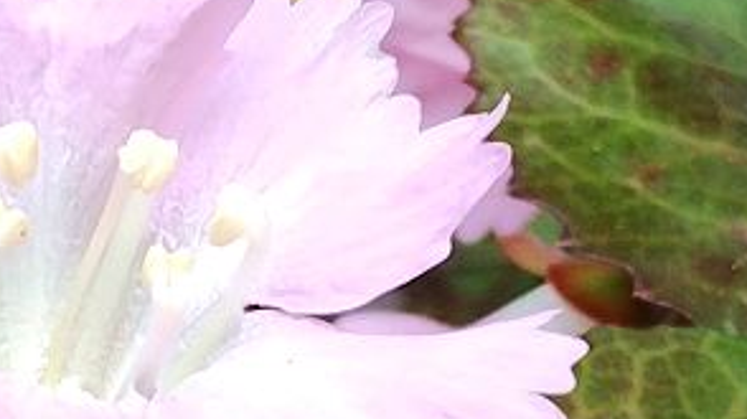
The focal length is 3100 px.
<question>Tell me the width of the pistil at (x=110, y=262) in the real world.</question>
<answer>~0.1 inches.</answer>
